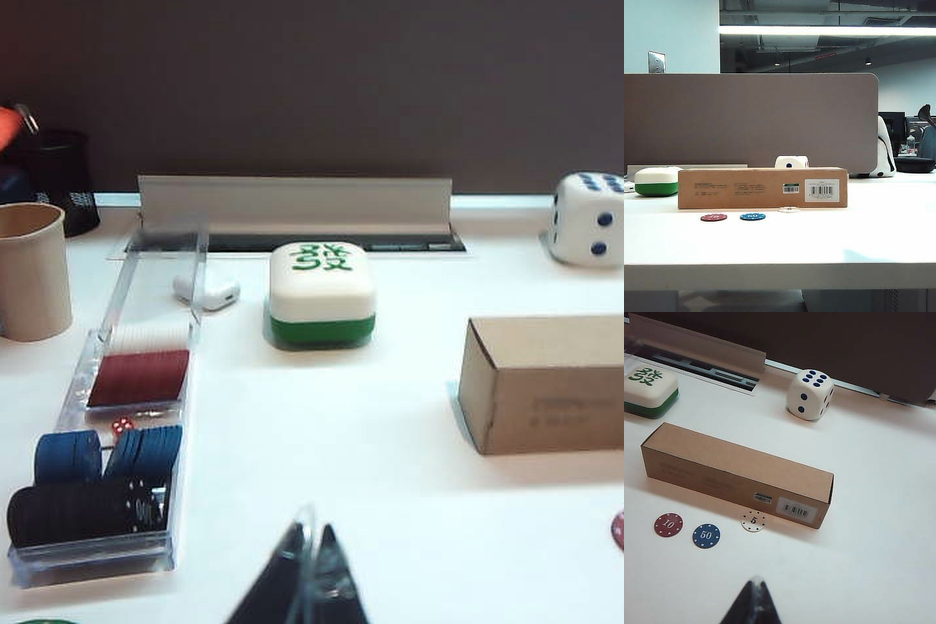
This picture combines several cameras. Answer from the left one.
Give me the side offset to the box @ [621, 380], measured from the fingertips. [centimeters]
16.5 to the right
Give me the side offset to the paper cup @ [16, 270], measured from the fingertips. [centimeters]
25.5 to the left
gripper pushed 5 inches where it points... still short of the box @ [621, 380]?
yes
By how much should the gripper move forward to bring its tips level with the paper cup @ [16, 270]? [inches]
13.3
